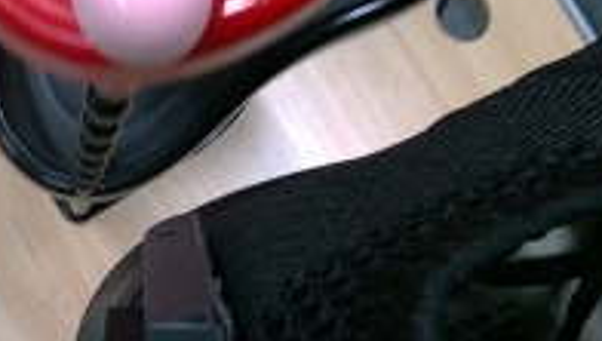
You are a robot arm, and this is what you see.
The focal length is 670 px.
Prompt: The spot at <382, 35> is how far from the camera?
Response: 566 mm

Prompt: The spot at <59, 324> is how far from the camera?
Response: 435 mm

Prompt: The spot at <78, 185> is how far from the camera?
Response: 341 mm

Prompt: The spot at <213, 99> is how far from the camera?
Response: 357 mm

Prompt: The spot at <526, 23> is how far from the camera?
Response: 616 mm

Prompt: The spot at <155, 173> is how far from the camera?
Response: 363 mm

